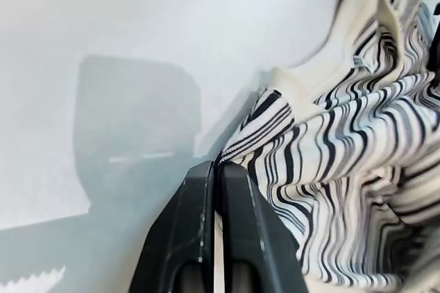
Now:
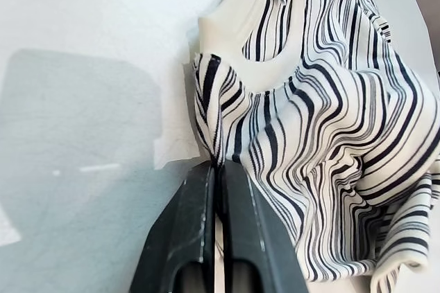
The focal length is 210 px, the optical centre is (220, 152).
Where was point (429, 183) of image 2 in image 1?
out of view
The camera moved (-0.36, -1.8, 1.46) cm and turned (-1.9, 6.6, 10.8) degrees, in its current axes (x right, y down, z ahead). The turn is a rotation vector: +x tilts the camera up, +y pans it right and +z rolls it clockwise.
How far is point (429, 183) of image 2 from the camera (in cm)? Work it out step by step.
Match in image 1: out of view, so can't triangulate
Depth by eye ≈ 13.4 cm
